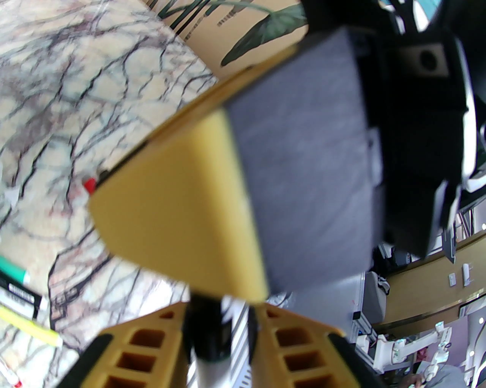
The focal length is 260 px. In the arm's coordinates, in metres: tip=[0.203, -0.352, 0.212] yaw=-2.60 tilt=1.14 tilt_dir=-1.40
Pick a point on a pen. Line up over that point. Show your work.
Pen: at (204, 333)
Going straight down, the gripper lands at: (208, 302)
Error right in the image ≈ -0.006 m
Error up in the image ≈ -0.013 m
Image right, in the arm's axes = (cos(yaw), sin(yaw)) = (cos(-2.60), sin(-2.60)) = (-0.857, -0.516)
Image up, in the arm's axes = (-sin(yaw), cos(yaw)) = (0.516, -0.857)
Move = error right · image right + error up · image up = -0.006 · (-0.857, -0.516) + (-0.013) · (0.516, -0.857) = (-0.002, 0.014) m
Goal = tip + move = (0.203, -0.352) + (-0.002, 0.014) = (0.201, -0.338) m
Distance to move = √((-0.002)² + 0.014²) = 0.014 m
Lined up to begin with (within 0.02 m)? 0.014 < 0.02, so yes
